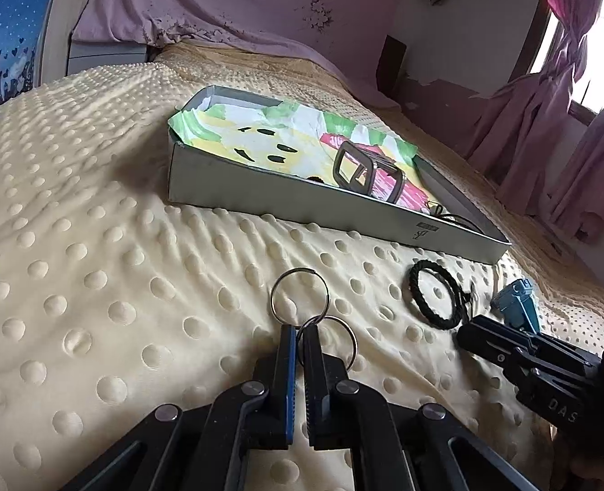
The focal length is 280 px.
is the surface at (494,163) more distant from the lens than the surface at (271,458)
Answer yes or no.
Yes
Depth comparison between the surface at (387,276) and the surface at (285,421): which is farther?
The surface at (387,276)
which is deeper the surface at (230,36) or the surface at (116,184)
The surface at (230,36)
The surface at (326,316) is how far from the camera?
5.2 in
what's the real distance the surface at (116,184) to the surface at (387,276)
7.0 in
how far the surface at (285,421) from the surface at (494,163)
48.0 in
